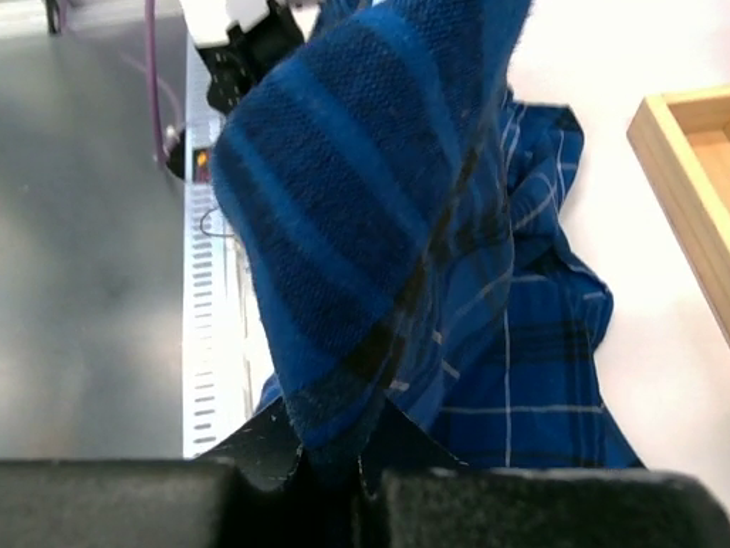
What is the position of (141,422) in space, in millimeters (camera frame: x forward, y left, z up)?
(439, 180, -119)

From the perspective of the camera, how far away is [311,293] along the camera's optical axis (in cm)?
7.0

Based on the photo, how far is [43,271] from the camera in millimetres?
515

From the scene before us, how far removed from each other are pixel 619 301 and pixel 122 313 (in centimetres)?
43.8

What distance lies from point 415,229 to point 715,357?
1.572 feet

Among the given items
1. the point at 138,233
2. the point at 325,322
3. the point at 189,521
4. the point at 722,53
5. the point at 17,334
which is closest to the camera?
the point at 189,521

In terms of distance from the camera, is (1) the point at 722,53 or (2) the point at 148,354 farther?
(1) the point at 722,53

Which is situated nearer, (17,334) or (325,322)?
(325,322)

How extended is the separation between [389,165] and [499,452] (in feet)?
1.25

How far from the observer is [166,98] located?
0.64m

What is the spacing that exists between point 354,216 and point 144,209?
1.752 ft

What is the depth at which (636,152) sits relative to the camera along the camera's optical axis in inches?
22.40

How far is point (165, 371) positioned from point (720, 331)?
467 mm

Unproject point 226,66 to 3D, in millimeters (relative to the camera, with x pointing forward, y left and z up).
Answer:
(465, 117, 175)

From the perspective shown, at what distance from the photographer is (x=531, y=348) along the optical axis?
45.4cm

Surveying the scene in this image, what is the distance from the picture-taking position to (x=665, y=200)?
1.735 feet

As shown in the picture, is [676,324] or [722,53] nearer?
[676,324]

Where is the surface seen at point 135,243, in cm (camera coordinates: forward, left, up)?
(53.0, 22.2, 2.9)

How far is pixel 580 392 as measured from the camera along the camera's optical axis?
43.2cm

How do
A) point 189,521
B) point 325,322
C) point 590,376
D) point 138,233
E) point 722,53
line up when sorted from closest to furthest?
point 189,521
point 325,322
point 590,376
point 138,233
point 722,53

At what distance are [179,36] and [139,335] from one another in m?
0.42

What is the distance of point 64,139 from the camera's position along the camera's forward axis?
23.80 inches

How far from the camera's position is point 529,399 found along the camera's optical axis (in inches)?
16.94
